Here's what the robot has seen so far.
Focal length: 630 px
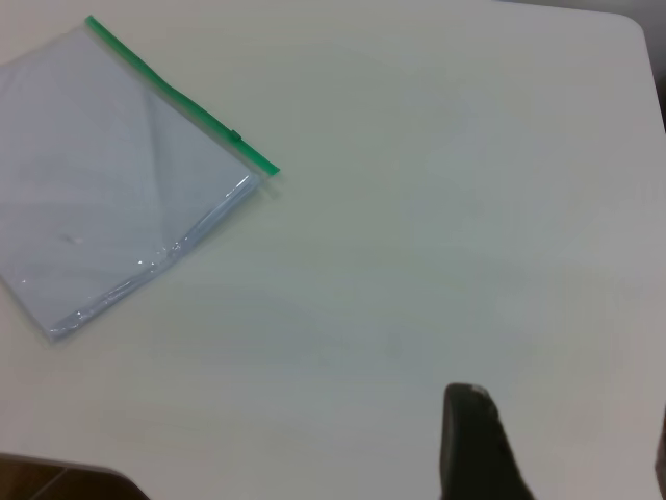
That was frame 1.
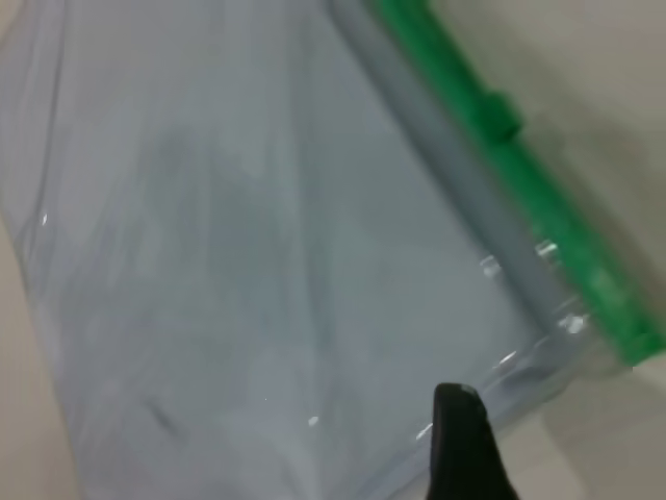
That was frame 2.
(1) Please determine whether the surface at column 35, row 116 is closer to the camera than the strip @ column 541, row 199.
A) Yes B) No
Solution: B
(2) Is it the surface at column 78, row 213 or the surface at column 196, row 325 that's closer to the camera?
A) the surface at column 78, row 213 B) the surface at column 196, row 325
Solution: B
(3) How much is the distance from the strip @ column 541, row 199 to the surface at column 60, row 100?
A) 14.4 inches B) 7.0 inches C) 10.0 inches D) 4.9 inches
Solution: C
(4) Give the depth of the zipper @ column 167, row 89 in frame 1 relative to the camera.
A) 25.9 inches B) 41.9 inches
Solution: A
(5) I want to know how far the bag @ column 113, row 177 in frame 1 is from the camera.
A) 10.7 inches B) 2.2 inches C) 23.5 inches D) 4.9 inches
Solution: C
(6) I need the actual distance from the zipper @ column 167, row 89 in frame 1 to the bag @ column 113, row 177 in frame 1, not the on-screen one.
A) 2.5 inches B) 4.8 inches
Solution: B
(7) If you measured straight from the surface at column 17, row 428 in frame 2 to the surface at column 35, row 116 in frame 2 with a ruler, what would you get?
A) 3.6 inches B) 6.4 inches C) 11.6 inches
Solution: B
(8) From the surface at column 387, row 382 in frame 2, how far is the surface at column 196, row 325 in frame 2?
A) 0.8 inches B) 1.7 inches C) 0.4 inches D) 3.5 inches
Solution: D
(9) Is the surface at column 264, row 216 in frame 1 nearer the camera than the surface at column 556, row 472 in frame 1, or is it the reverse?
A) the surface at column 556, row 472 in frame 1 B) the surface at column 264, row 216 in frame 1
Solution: A
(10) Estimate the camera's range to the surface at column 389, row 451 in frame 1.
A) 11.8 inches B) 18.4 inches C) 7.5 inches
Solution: B
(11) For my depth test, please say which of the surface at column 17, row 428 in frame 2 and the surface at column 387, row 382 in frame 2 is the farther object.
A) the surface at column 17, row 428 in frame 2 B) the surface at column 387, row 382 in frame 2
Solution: A
